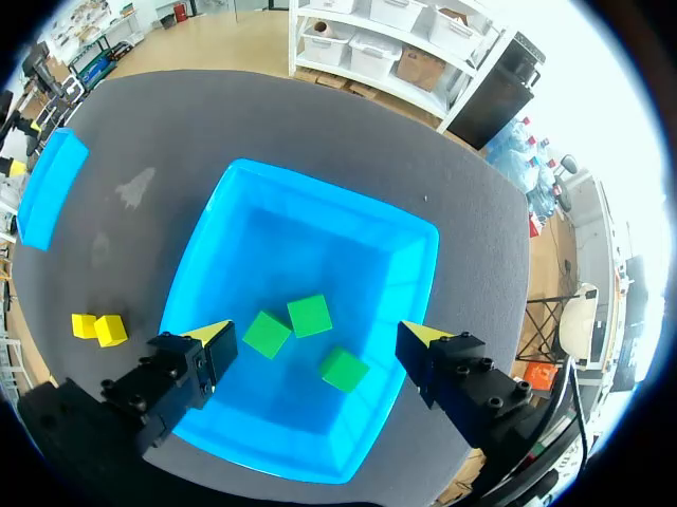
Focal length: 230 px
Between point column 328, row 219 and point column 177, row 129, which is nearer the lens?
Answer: The nearer one is point column 328, row 219.
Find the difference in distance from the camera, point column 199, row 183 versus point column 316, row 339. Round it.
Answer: Point column 199, row 183 sits 3 cm further back.
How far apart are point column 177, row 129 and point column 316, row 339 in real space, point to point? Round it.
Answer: About 33 cm, straight-line.
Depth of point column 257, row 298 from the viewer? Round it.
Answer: Somewhere near 19 cm.
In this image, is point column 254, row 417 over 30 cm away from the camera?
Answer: nope
